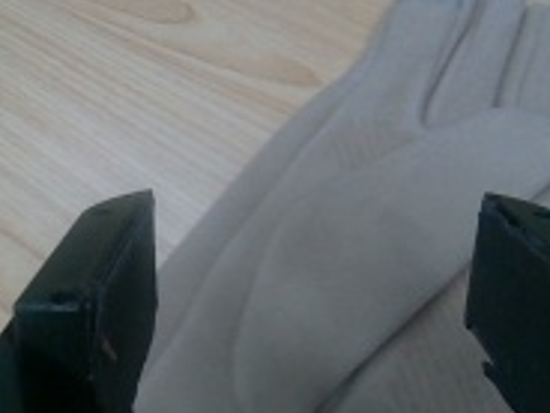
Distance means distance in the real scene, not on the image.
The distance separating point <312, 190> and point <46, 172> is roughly 7.6 centimetres.
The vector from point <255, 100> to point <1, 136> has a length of 7.7 centimetres.
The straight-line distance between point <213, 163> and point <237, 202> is 1.6 centimetres.
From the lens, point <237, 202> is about 17.7 centimetres away.
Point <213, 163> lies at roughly 18.6 centimetres from the camera.
